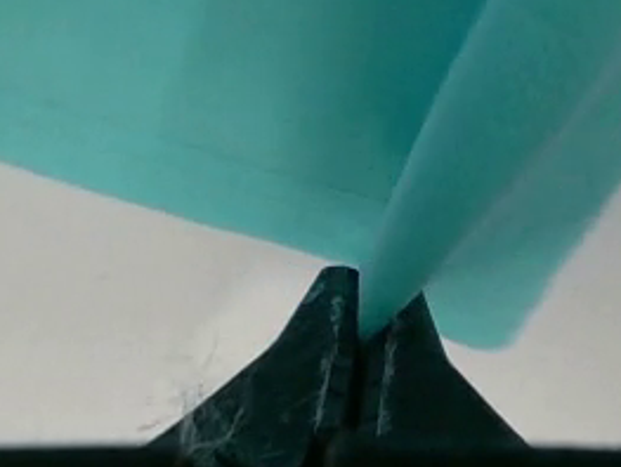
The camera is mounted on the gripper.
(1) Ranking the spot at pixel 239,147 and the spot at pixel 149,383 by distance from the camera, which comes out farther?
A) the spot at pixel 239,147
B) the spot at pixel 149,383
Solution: B
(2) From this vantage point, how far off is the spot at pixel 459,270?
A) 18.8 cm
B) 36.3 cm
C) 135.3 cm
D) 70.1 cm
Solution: A
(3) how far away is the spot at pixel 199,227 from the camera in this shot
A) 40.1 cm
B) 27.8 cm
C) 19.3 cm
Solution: C
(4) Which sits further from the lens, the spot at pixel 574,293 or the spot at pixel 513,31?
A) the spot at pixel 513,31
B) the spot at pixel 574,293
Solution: B
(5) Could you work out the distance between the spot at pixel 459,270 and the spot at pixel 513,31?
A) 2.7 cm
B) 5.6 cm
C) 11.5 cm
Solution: B
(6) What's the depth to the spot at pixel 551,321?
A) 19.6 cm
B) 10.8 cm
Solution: A
